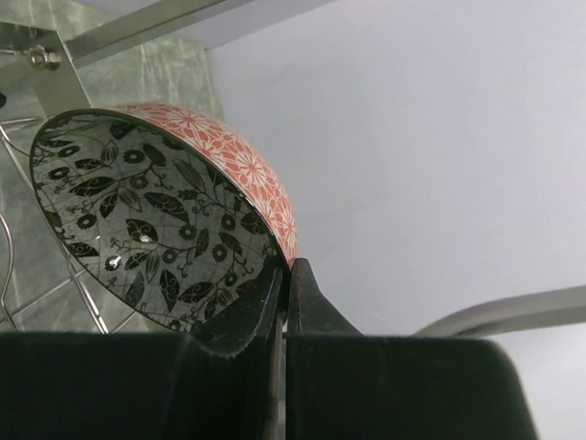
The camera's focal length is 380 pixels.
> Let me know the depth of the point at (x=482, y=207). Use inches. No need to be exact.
21 in
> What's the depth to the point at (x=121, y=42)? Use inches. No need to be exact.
8 in
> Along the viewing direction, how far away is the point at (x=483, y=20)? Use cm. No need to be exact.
47 cm
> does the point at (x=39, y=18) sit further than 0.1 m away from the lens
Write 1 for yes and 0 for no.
1
